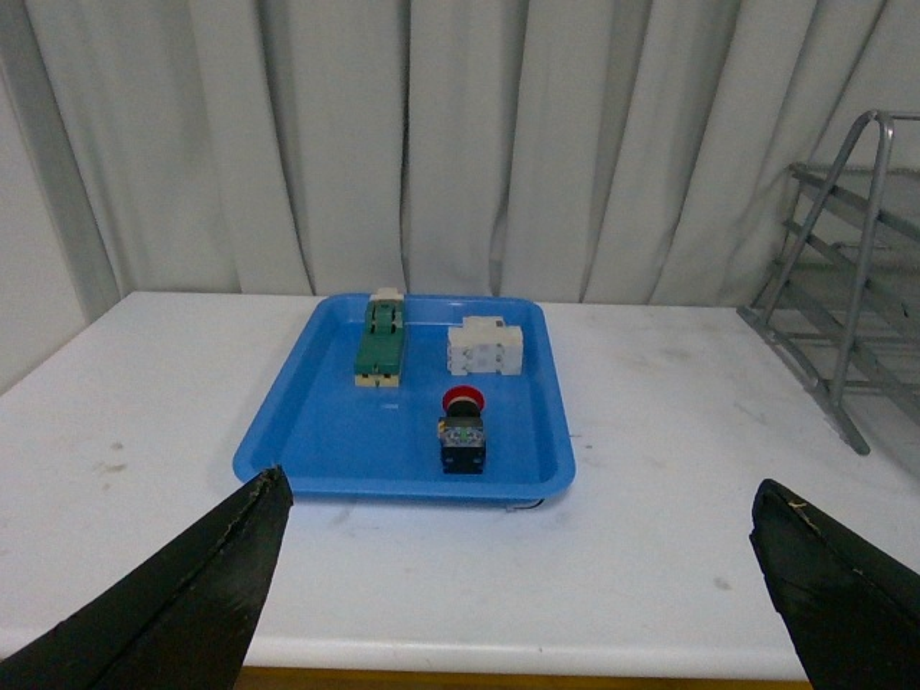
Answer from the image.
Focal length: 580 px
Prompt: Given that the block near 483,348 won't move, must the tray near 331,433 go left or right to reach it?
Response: Right

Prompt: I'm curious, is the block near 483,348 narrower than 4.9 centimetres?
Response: No

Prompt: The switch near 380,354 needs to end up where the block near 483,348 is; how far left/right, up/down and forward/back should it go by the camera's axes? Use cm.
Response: 10.3 centimetres right; 0.6 centimetres up; 1.0 centimetres forward

